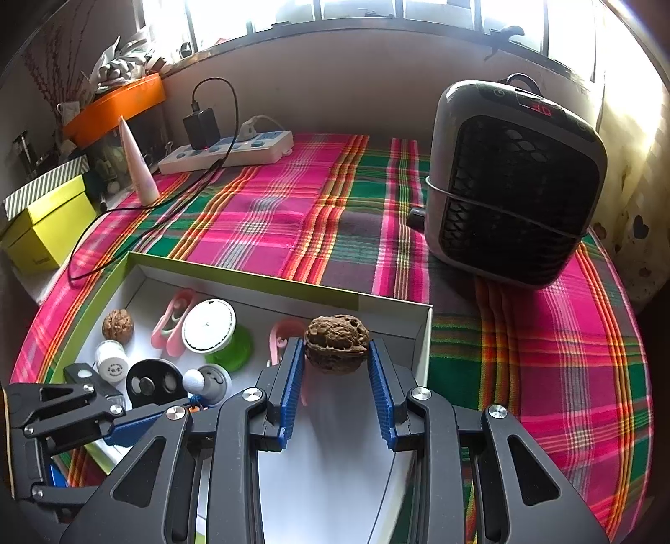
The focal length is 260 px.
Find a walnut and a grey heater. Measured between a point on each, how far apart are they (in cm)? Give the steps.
Walnut: at (337, 344), depth ≈ 10.8 cm
Grey heater: at (515, 184), depth ≈ 10.9 cm
Gap in the image plane ≈ 12.7 cm
Depth gap = 10.9 - 10.8 = 0.1 cm
Total distance = sqrt(gap in the image plane^2 + depth gap^2) = sqrt(12.7^2 + 0.1^2) = 12.7 cm
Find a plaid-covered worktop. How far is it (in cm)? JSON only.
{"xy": [293, 201], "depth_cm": 25.2}
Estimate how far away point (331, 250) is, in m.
0.202
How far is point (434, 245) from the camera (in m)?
0.169
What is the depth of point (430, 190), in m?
0.151
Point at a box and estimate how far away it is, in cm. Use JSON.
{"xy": [243, 276], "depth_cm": 14.6}
